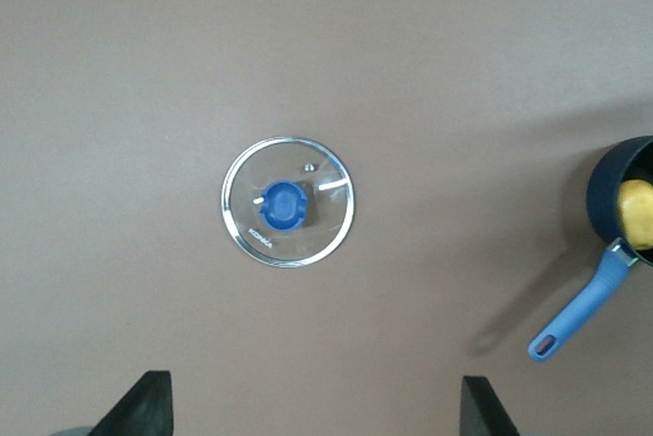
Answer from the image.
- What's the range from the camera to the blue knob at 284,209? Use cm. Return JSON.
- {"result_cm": 59.6}
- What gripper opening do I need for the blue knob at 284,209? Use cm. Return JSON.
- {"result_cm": 5.4}
